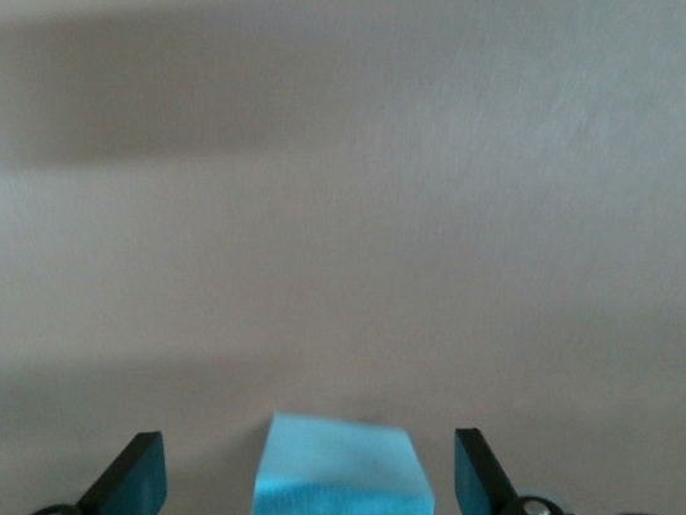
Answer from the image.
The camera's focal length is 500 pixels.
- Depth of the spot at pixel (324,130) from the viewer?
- Around 0.217 meters.
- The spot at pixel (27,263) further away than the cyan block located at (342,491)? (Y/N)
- Y.
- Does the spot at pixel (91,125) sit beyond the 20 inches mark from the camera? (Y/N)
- N.
